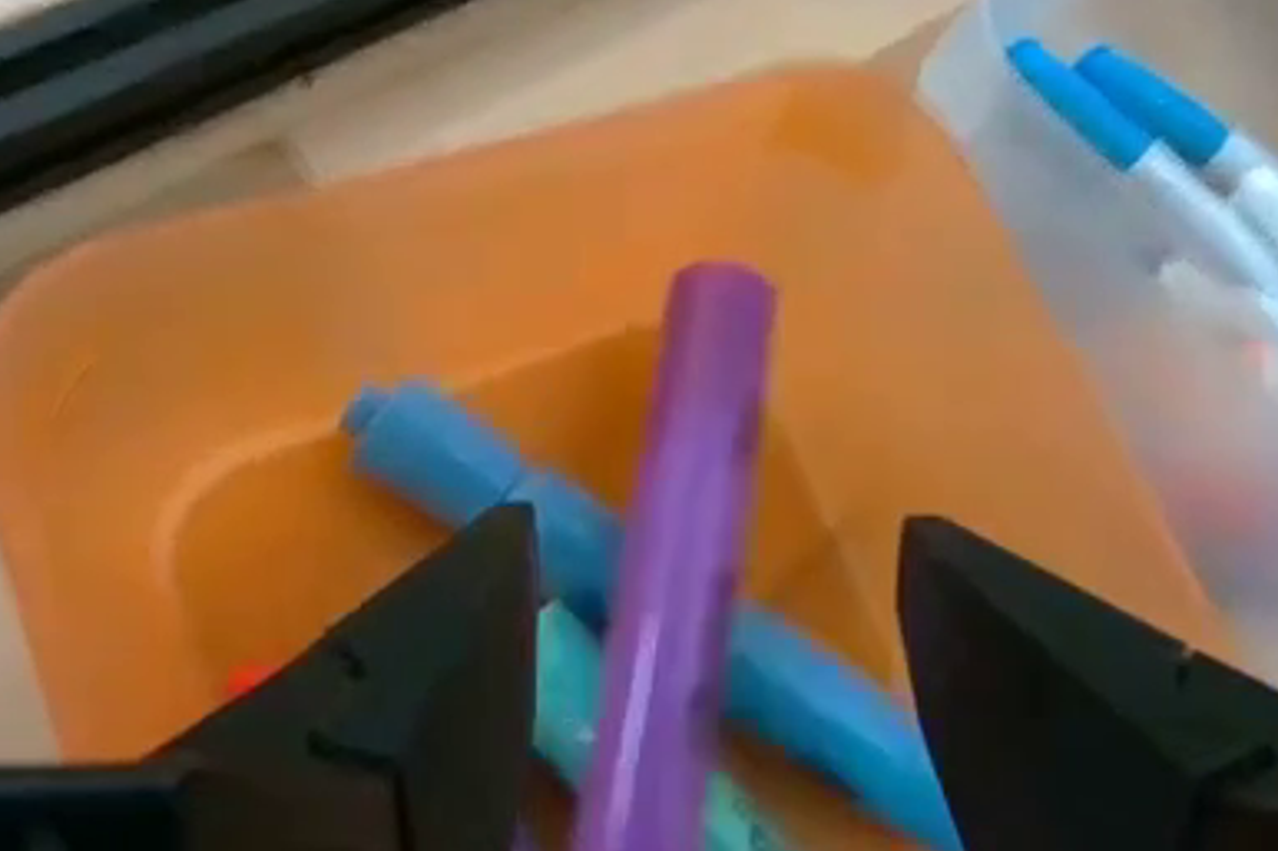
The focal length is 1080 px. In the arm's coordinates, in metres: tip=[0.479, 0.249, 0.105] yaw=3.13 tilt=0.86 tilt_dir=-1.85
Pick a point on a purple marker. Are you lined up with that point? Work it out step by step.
Purple marker: pixel (670, 577)
Where the gripper would land if lowered vertically: (608, 653)
Offset right in the picture ~ 0.008 m
Offset up in the picture ~ 0.010 m
Picture right, in the arm's axes = (cos(yaw), sin(yaw)) = (cos(3.13), sin(3.13)) = (-1.000, 0.012)
Picture up, in the arm's axes = (-sin(yaw), cos(yaw)) = (-0.012, -1.000)
Move = offset right * picture right + offset up * picture up = 0.008 * (-1.000, 0.012) + 0.010 * (-0.012, -1.000) = (-0.008, -0.010) m
Target = tip + move = (0.479, 0.249) + (-0.008, -0.010) = (0.471, 0.239) m
Distance to move = sqrt((-0.008)**2 + (-0.010)**2) = 0.013 m
Lined up (within 0.02 m)? 0.013 < 0.02, so yes
